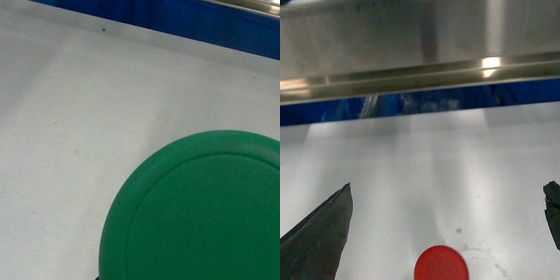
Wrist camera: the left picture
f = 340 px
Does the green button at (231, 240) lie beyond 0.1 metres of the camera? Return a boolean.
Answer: False
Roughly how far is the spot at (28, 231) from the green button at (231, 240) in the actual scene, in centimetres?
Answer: 25.8
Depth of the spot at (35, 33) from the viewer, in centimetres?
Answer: 45.9
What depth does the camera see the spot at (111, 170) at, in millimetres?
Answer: 328
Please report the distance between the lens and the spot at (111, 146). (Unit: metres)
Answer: 0.346
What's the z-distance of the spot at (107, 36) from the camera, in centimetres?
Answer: 45.7
